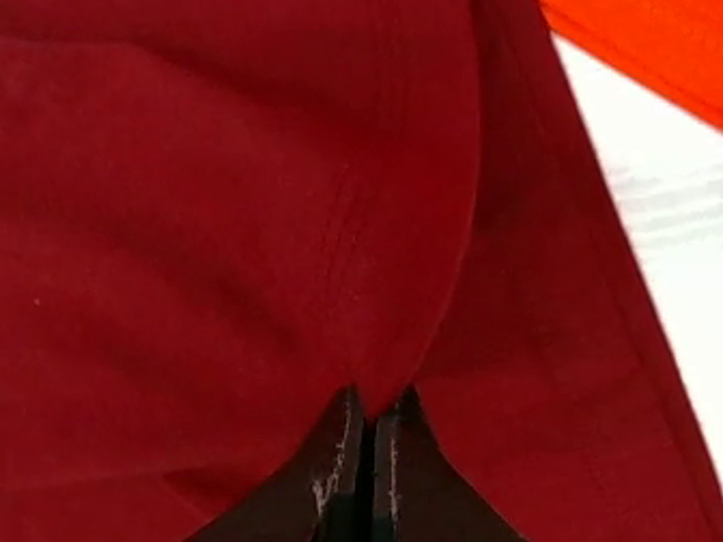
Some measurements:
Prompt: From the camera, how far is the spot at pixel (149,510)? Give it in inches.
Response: 9.6 in

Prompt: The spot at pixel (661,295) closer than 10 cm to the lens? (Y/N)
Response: N

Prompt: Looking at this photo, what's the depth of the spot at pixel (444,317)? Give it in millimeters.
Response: 222 mm

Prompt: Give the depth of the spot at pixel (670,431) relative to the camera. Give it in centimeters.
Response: 22.1 cm

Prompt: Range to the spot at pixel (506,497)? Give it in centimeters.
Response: 22.9 cm

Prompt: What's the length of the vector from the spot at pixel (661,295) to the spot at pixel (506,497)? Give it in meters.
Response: 0.069 m

